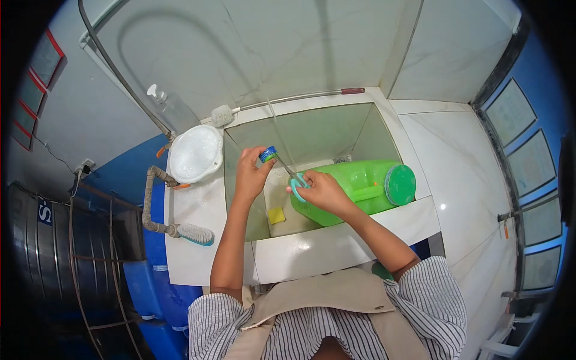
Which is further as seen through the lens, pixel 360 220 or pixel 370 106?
pixel 370 106

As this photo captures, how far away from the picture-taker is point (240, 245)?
350 mm

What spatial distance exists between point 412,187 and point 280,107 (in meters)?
0.53

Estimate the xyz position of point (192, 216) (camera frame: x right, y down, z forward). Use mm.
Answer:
(-316, 118, 524)

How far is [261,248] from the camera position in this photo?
0.49 metres

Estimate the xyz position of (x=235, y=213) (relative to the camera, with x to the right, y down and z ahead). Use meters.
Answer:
(-0.109, 0.066, 0.345)

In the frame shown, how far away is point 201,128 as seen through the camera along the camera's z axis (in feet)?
1.77

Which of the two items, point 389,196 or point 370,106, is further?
point 370,106

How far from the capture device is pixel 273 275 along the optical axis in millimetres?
458

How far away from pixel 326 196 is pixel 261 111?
451 millimetres

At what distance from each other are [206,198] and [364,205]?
0.49 m

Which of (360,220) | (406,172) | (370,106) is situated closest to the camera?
(360,220)

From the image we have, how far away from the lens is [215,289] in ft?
1.07

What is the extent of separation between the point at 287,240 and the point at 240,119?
45.1cm

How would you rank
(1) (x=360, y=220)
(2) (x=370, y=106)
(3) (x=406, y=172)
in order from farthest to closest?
1. (2) (x=370, y=106)
2. (3) (x=406, y=172)
3. (1) (x=360, y=220)

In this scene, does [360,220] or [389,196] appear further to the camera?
[389,196]

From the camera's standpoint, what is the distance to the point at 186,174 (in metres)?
0.50

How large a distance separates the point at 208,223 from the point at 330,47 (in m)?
0.67

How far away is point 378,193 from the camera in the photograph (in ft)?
1.49

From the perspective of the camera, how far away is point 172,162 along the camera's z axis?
1.677 ft

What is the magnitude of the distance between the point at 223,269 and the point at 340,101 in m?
0.64

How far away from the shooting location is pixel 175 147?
525mm

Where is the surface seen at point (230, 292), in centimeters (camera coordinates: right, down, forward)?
(-13.0, 24.2, 32.9)
